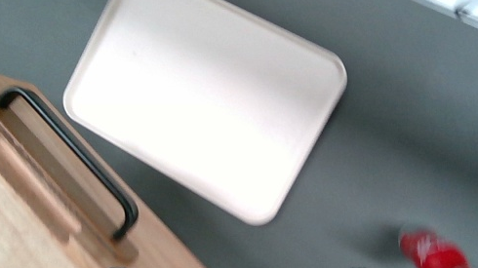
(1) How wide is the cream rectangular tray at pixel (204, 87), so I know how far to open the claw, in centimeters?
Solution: It measures about 27.8 cm.
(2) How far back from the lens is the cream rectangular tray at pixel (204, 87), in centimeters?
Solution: Around 57.5 cm.
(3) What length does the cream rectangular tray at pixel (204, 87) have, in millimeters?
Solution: It measures roughly 394 mm.
